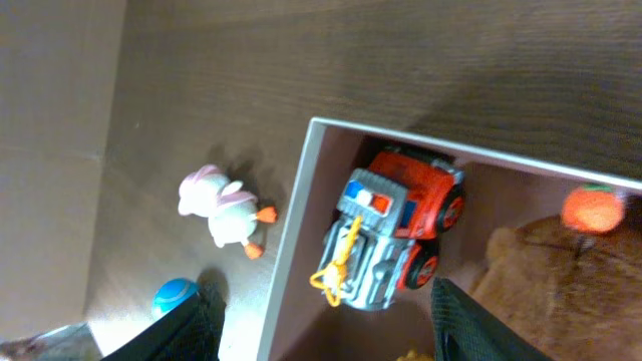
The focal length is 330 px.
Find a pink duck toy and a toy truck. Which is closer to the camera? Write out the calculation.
Pink duck toy: at (215, 200), depth ≈ 35.9 cm
Toy truck: at (402, 195), depth ≈ 18.0 cm
Comparison: 18.0 < 35.9
Answer: toy truck
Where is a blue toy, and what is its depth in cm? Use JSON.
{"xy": [179, 289], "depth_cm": 39.8}
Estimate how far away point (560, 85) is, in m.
0.192
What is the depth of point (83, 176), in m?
0.712
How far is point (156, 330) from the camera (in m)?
0.068
